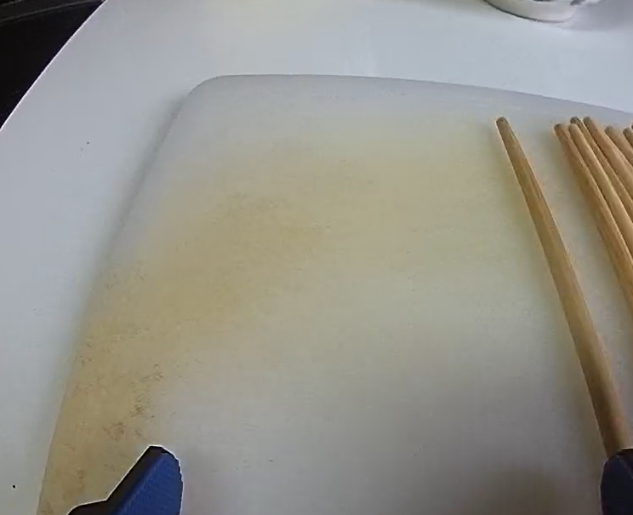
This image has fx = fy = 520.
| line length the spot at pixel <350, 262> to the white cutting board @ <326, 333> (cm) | 2.5 |
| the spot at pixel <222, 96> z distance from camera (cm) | 21.0 |
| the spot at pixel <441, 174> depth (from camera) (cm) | 17.5 |
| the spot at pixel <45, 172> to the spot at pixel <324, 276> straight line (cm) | 14.5 |
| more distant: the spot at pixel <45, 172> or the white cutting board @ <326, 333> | spot at pixel <45, 172> |
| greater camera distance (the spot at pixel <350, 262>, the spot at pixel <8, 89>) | spot at pixel <8, 89> |
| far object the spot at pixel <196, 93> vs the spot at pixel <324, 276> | spot at pixel <196, 93> |
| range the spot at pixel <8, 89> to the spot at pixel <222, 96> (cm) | 15.9 |
